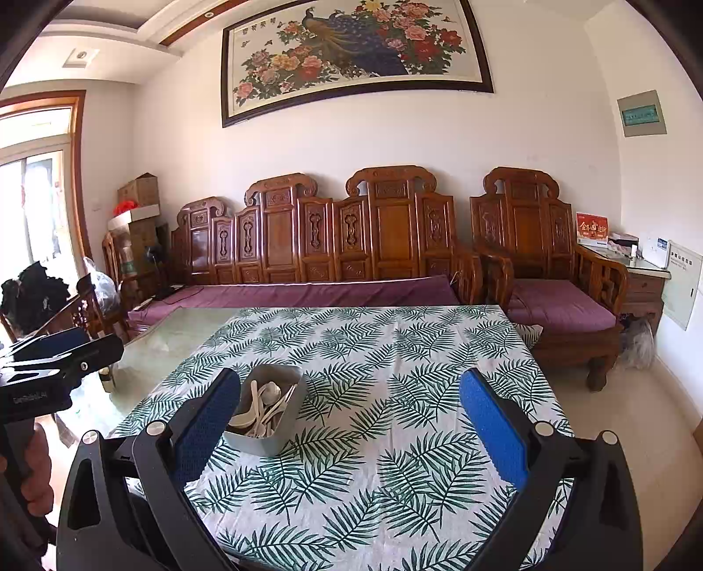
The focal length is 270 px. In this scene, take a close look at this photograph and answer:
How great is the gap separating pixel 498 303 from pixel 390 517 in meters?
0.870

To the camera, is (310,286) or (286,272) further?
(286,272)

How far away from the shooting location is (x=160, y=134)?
1608mm

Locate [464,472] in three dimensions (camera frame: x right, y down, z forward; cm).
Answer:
(17.6, 27.2, 32.6)

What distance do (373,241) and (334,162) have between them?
1.806 ft

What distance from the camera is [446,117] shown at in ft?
4.125

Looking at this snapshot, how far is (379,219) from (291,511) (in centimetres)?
143.0

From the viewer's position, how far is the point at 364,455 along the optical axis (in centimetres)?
39.1

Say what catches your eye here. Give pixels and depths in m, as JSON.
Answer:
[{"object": "utensils", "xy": [264, 404], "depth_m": 0.504}]

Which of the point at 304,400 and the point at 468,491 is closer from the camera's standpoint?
the point at 468,491

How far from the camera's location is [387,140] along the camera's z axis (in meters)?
1.388

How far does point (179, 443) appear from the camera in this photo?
61 millimetres

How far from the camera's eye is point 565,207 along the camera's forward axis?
3.908 feet

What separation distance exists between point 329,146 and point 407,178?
51.6 cm

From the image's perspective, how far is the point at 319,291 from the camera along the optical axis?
4.709ft

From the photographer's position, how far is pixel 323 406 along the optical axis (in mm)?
514

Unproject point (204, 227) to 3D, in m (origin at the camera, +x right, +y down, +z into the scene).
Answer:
(-1.085, -0.514, 1.769)

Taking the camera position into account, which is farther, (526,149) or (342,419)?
(526,149)
